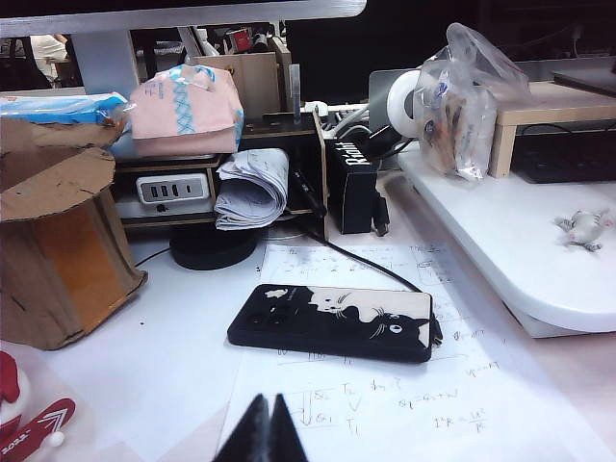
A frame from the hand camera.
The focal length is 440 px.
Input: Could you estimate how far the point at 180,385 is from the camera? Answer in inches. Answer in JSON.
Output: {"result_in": 12.9}
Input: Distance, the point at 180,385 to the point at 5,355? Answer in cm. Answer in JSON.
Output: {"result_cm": 11.5}
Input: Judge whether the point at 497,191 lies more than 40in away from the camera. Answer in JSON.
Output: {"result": false}
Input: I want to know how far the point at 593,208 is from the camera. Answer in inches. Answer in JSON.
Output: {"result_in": 17.6}
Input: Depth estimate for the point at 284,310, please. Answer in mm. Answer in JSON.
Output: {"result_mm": 384}
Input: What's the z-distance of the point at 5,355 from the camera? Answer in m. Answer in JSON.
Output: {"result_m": 0.266}
